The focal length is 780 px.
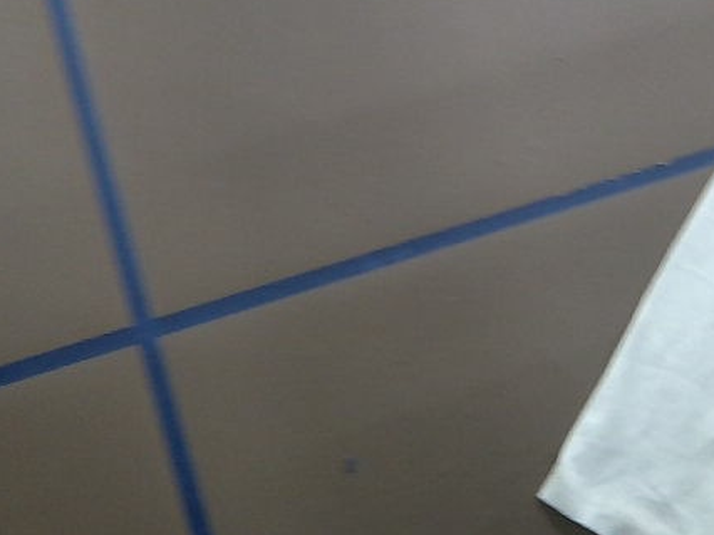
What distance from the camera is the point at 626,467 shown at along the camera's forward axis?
1.352 ft

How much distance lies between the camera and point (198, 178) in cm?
41.9

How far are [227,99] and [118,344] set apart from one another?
0.140 m

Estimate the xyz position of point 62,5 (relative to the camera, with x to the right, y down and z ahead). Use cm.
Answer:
(-15.5, -13.9, 42.6)

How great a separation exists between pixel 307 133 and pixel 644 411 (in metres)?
0.239

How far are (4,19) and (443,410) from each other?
309 mm

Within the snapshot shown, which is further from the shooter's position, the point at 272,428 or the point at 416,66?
the point at 416,66

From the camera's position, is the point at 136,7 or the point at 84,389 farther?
the point at 136,7

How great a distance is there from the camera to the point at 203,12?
16.97 inches

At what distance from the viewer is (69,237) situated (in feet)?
1.348

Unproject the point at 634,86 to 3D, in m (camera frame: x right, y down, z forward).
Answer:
(0.160, -0.105, 0.442)

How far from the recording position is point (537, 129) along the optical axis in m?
0.435

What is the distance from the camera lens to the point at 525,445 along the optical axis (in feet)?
1.352

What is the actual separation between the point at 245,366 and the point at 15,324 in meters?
0.115

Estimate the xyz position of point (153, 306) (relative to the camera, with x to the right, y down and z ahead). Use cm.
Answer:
(-10.4, 2.0, 40.9)

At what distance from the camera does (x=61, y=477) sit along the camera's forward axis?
1.298ft

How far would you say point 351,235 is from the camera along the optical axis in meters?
0.420

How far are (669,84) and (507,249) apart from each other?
140 millimetres

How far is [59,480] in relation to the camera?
39.5 cm

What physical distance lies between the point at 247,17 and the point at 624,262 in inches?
9.78
